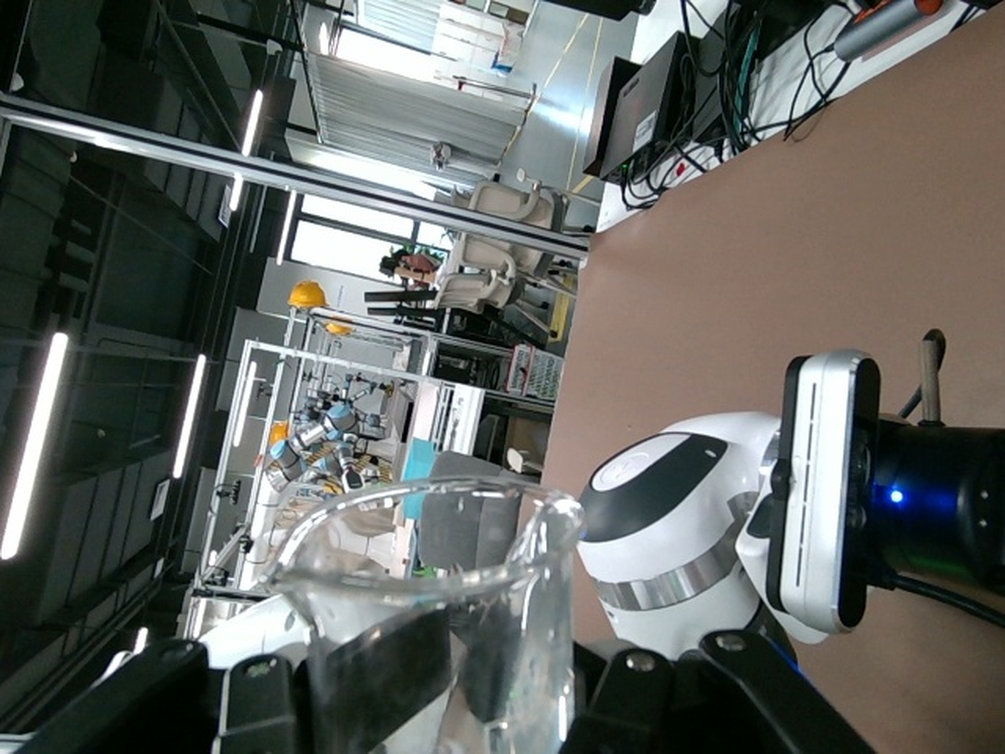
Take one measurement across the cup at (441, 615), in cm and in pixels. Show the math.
Physical size ≈ 4.8 cm
Edges: (303, 615), (570, 615)
Size in pixels = 570 − 303 = 267 px
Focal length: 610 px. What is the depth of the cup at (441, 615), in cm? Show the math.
Distance from the camera = focal length × physical size / size in pixels = 610 × 4.8 / 267 = 11.0 cm
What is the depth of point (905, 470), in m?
0.224
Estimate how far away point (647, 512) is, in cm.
29.5
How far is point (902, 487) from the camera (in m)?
0.222
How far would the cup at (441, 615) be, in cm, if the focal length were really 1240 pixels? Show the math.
Distance from the camera = focal length × physical size / size in pixels = 1240 × 4.8 / 267 = 22.3 cm
